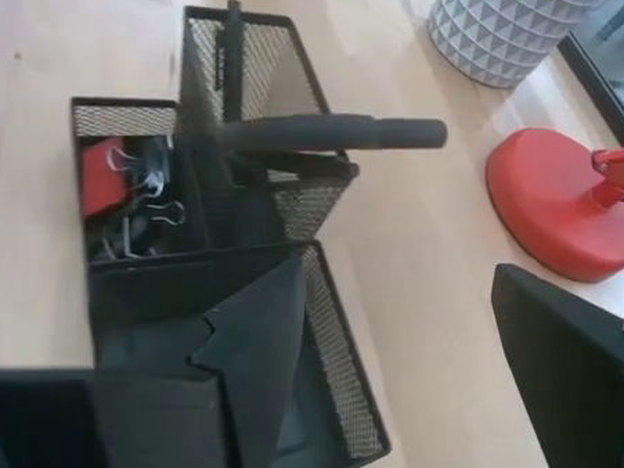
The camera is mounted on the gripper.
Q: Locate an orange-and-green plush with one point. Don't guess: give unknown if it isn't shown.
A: unknown
Q: Ignoring left-right and up-down, how far ahead of the fingers along the gripper's axis is the black pen at x=331, y=135? Reply in plain English. Don't guess: give unknown if it isn't shown.
A: Along the gripper's pointing direction, the black pen at x=331, y=135 lies ahead of the fingertips by 1.3 inches.
Q: Say whether the arm needs to shift left or right to align with the red block at x=100, y=177. Reply in plain English. Don't guess: give unknown if it isn't shown.
A: To center on the red block at x=100, y=177, the arm must translate left.
